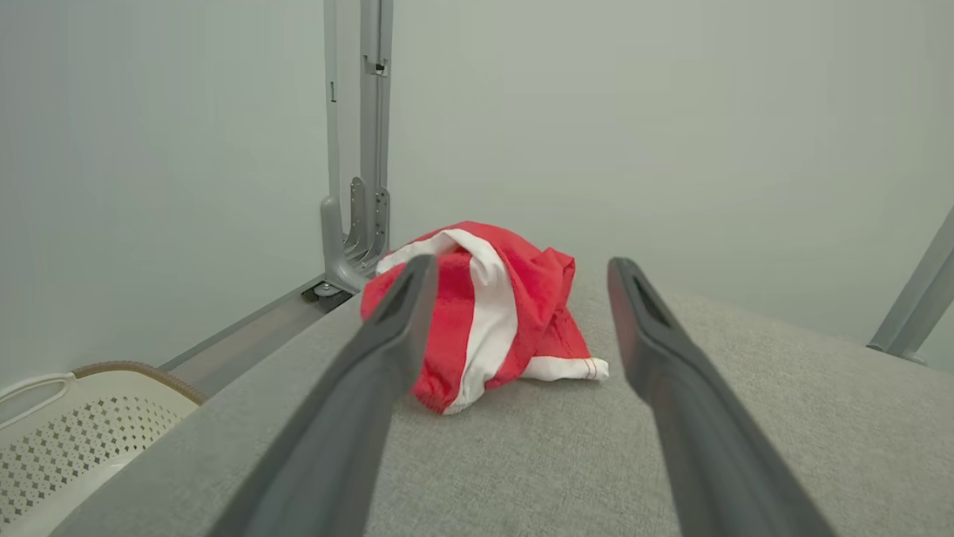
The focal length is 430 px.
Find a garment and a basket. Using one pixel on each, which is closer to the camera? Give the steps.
Garment: at (485, 316), depth ≈ 28.5 cm
Basket: at (50, 446), depth ≈ 51.3 cm
Depths: 28.5 < 51.3
Answer: garment
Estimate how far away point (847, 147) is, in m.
0.603
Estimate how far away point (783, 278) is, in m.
0.701
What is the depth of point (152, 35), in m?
0.483
